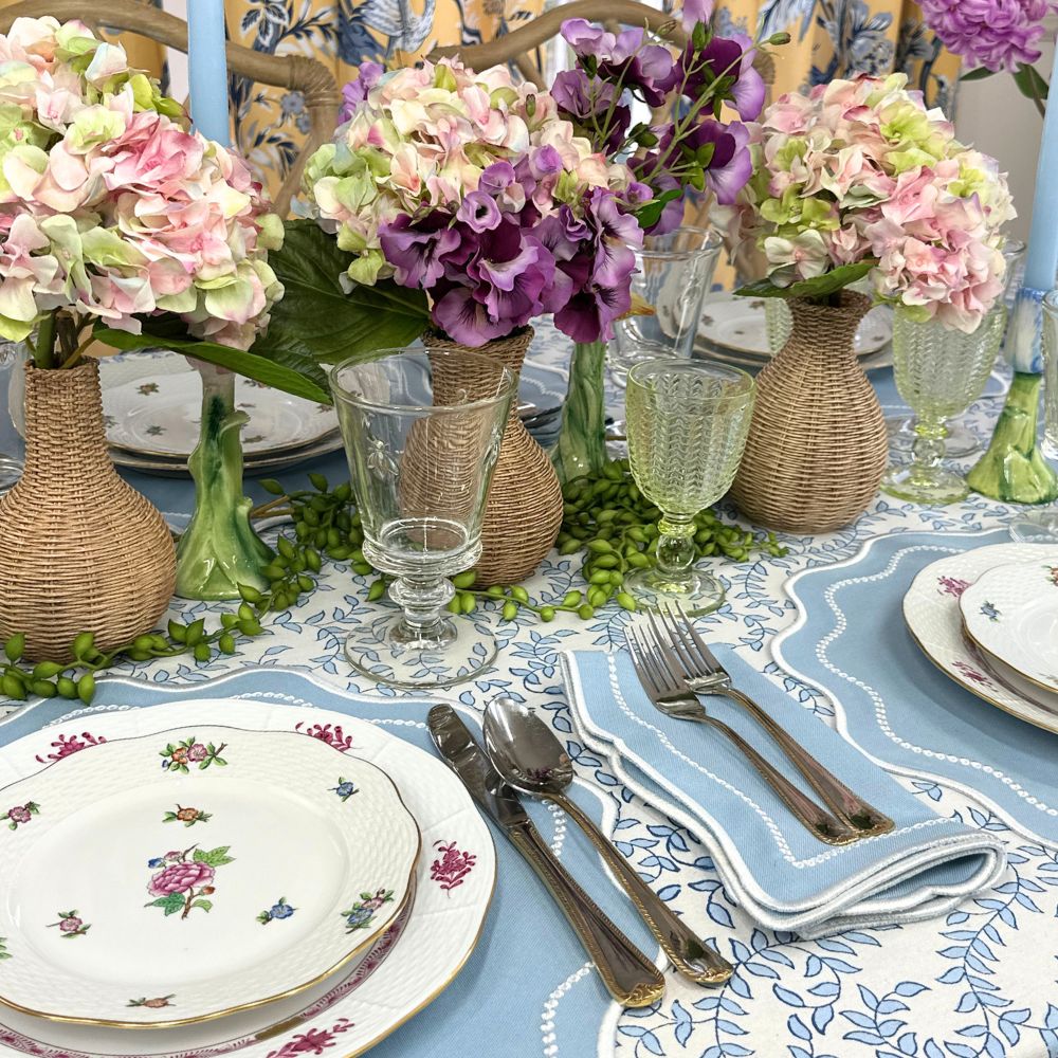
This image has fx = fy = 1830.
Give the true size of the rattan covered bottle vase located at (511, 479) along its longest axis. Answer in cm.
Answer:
13.5 cm
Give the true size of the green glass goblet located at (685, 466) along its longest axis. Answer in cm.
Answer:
13.3 cm
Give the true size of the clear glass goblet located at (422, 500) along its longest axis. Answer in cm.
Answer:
17.2 cm
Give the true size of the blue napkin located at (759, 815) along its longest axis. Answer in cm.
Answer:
20.0 cm
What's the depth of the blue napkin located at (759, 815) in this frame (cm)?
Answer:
81.3 cm
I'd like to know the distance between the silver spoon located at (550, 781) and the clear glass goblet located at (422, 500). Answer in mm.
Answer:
169 mm
